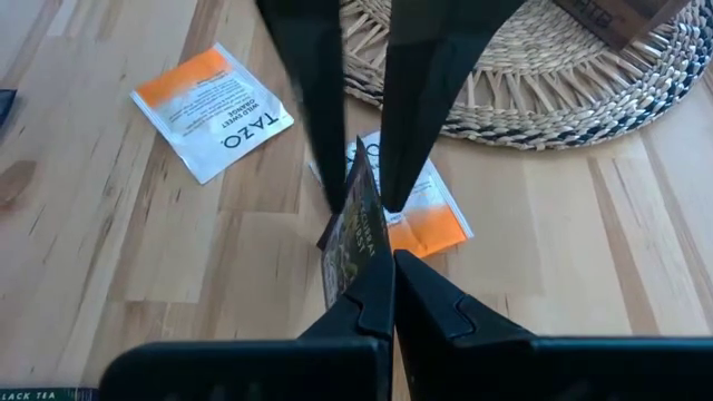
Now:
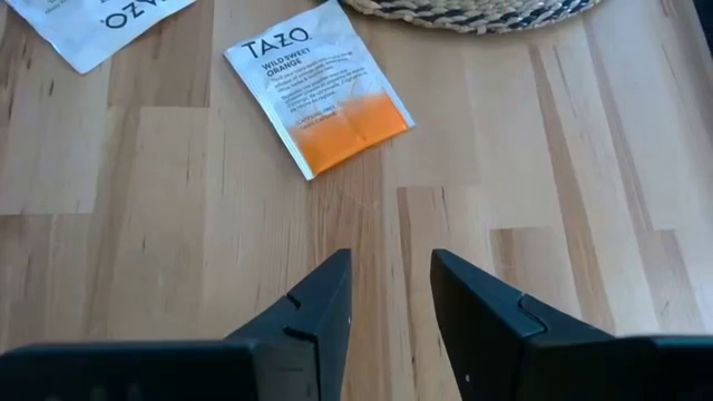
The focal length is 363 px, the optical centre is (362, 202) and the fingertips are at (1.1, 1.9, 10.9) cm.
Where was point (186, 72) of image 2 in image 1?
[281, 184]
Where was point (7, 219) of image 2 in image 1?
[133, 305]
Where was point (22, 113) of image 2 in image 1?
[155, 215]
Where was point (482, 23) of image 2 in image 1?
[541, 141]
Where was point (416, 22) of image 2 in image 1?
[479, 141]
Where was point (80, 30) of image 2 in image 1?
[205, 149]
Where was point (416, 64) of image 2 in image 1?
[478, 176]
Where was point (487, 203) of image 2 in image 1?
[551, 313]
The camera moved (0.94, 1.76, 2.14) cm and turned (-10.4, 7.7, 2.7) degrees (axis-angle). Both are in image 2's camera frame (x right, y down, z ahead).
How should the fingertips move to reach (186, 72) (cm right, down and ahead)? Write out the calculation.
Match in image 1: (281, 184)
Lens distortion: small
With the camera's turn undone = (281, 184) rotated by (10.4, -7.7, -2.7) degrees = (222, 120)
Disparity in y = 120 - 72 = 48 px
Pixels from centre = 120 - 202 = -82 px
Depth = (focal length * move down - pixels from centre * move ahead) / disparity = (363 * 1.76 - (-82) * 2.14) / 48 = (638.88 - (-175.48)) / 48 = 814.36 / 48 = 17.0 cm
Right of the camera = (x - centre x) * depth / focal length = (186 - 362) * 17.0 / 363 = -8.2 cm
Down from the camera = (y - centre y) * depth / focal length = (72 - 202) * 17.0 / 363 = -6.1 cm
From the fingertips = (right, down, depth) - fingertips = (-8.2, -6.1, 17.0) - (1.1, 1.9, 10.9) = (-9.3, -8.0, 6.1) cm
Would closing now pinch that exact spot? no
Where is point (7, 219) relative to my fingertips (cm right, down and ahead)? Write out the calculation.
Match in image 1: (133, 305)
Lens distortion: small
With the camera's turn undone = (133, 305) rotated by (10.4, -7.7, -2.7) degrees = (73, 255)
Disparity in x = 73 - 7 = 66 px
Pixels from centre = 73 - 362 = -289 px
Depth = (focal length * move right - pixels from centre * move ahead) / disparity = (363 * 0.94 - (-289) * 2.14) / 66 = (341.22 - (-618.46)) / 66 = 959.68 / 66 = 14.5 cm
Right of the camera: about -14.4 cm
Down from the camera: about 0.7 cm
From the fingertips = (right, down, depth) - fingertips = (-14.4, 0.7, 14.5) - (1.1, 1.9, 10.9) = (-15.5, -1.2, 3.6) cm
Would closing now pinch that exact spot? no
